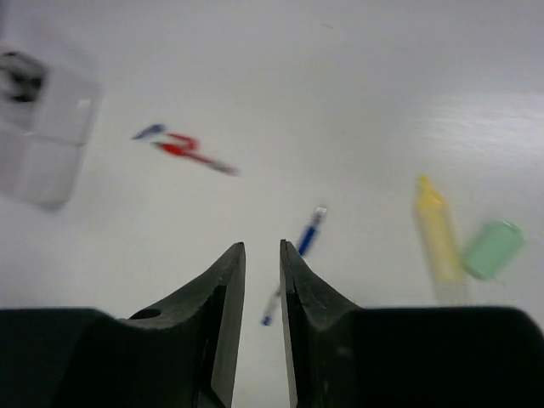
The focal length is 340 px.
If you scanned the image starting at its right edge, which would you reach last, the yellow marker located at (x=431, y=206) or the blue pen located at (x=308, y=235)?
The blue pen.
If every pixel's x is replaced by the image width minus x, which side of the blue pen located at (x=308, y=235) does the yellow marker located at (x=431, y=206) land on, right or left?
Left.
If the goal is to get the green eraser located at (x=499, y=240) nearer the photo's vertical midline, should I tap its left or right side?
Right.
